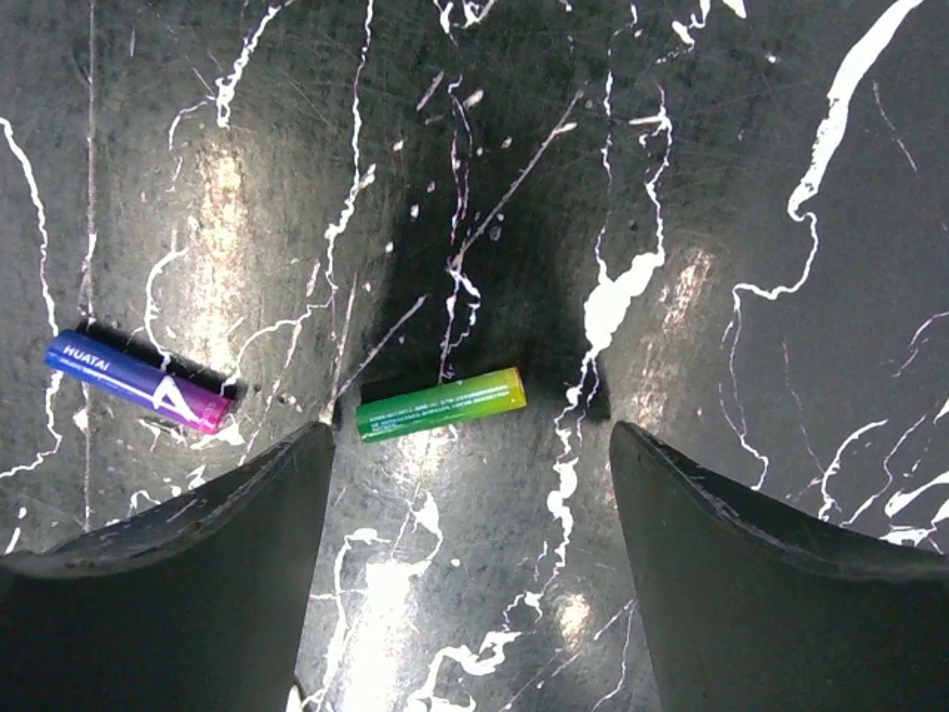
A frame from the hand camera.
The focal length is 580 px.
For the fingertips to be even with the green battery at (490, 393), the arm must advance 6mm.
